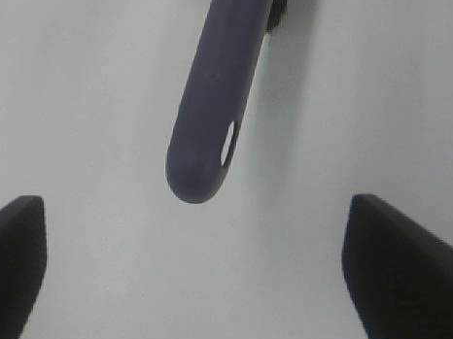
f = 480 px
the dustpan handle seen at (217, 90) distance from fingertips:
0.09m
